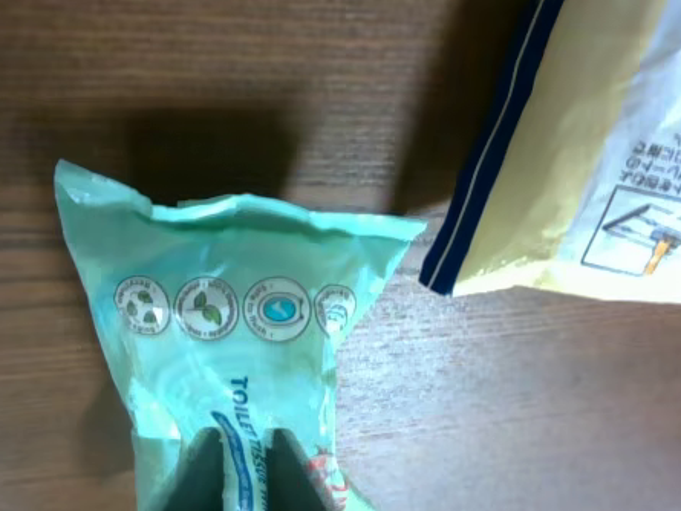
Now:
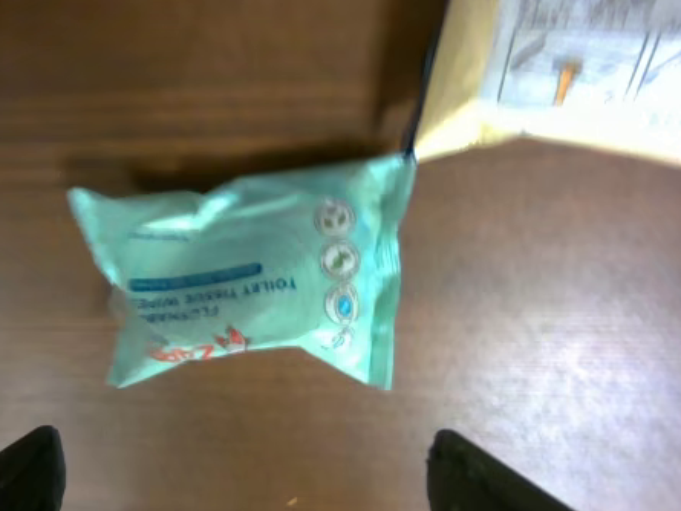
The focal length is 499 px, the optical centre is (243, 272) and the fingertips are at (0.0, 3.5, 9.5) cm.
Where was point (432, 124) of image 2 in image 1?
[485, 266]
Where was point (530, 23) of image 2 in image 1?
[634, 184]
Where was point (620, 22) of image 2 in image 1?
out of view
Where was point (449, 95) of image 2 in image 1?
[518, 242]
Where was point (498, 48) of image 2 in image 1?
[590, 205]
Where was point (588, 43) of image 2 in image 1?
out of view
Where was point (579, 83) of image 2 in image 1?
[673, 257]
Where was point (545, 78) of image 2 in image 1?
[639, 247]
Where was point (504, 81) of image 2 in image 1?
[592, 243]
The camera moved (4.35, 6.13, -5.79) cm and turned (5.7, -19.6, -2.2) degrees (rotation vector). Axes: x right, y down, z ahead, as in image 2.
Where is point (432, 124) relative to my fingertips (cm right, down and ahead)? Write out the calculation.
Same point in image 1: (485, 266)
Lens distortion: small
With the camera's turn undone = (485, 266) rotated by (-5.7, 19.6, 2.2) degrees = (752, 338)
Disparity in x = 752 - 432 = 320 px
Pixels from centre = 752 - 243 = 509 px
Depth = (focal length * move right - pixels from centre * move ahead) / disparity = (499 * 4.35 - 509 * (-5.79)) / 320 = (2170.65 - (-2947.11)) / 320 = 5117.76 / 320 = 16.0 cm
Right of the camera = (x - centre x) * depth / focal length = (432 - 243) * 16.0 / 499 = 6.1 cm
Down from the camera = (y - centre y) * depth / focal length = (124 - 272) * 16.0 / 499 = -4.7 cm
From the fingertips = (right, down, depth) - fingertips = (6.1, -4.7, 16.0) - (0.0, 3.5, 9.5) = (6.1, -8.2, 6.5) cm
Between the fingers? no
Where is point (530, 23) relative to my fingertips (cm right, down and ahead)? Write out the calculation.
Same point in image 1: (634, 184)
Lens distortion: small
With the camera's turn undone = (634, 184) rotated by (-5.7, 19.6, 2.2) degrees = (1025, 232)
Disparity in x = 1025 - 530 = 495 px
Pixels from centre = 1025 - 243 = 782 px
Depth = (focal length * move right - pixels from centre * move ahead) / disparity = (499 * 4.35 - 782 * (-5.79)) / 495 = (2170.65 - (-4527.78)) / 495 = 6698.43 / 495 = 13.5 cm
Right of the camera = (x - centre x) * depth / focal length = (530 - 243) * 13.5 / 499 = 7.8 cm
Down from the camera = (y - centre y) * depth / focal length = (23 - 272) * 13.5 / 499 = -6.7 cm
From the fingertips = (right, down, depth) - fingertips = (7.8, -6.7, 13.5) - (0.0, 3.5, 9.5) = (7.8, -10.2, 4.0) cm
Between the fingers? no
